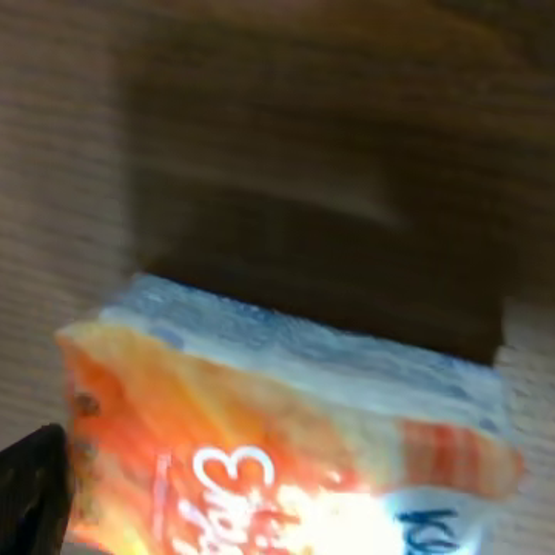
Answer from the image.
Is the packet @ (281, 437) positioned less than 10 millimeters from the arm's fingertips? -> Nope.
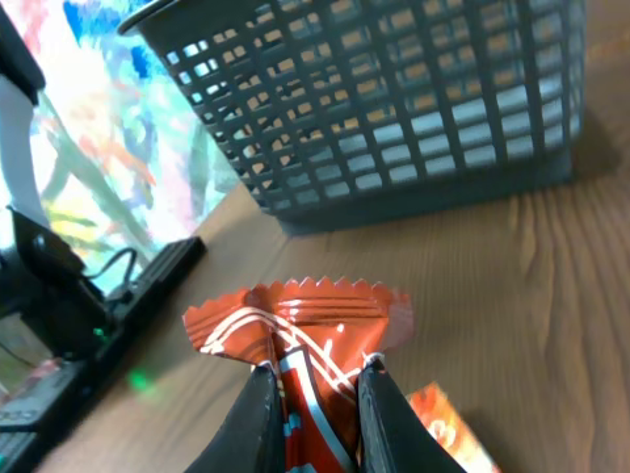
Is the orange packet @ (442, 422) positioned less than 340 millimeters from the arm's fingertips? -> Yep.
